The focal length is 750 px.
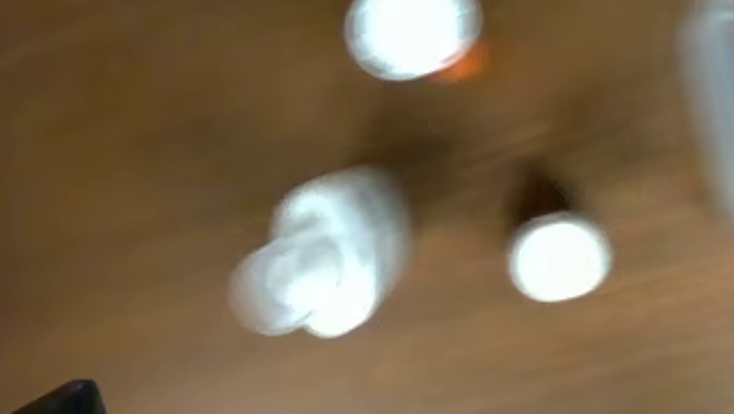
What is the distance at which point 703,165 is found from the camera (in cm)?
35.4

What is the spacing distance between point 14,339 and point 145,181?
0.12 m

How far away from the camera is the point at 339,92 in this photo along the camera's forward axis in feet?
1.28

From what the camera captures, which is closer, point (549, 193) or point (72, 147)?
point (549, 193)

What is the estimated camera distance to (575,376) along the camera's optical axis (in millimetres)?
381

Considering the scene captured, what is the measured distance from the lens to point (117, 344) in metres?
0.43

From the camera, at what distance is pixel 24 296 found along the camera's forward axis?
17.51 inches

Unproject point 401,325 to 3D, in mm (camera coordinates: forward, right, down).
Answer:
(399, 20, 62)

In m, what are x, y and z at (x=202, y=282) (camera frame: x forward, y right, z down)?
(0.420, -0.086, 0.040)

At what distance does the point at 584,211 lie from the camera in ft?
1.22

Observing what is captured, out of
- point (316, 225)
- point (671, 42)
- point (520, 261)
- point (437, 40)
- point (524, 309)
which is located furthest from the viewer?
point (524, 309)

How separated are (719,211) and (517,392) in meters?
0.14

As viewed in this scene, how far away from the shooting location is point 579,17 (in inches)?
14.14

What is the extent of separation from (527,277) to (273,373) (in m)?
0.19

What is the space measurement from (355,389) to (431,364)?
0.04 m

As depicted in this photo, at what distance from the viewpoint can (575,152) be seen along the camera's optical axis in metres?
0.37

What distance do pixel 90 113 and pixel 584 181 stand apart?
267 millimetres

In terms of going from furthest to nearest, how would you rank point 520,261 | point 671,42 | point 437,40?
1. point 671,42
2. point 520,261
3. point 437,40

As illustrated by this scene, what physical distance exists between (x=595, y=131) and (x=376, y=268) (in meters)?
0.13

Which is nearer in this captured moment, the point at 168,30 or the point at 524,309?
the point at 524,309

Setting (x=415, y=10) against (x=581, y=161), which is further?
(x=581, y=161)

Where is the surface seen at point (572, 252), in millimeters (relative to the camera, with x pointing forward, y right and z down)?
(266, 76, 17)

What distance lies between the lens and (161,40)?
410mm
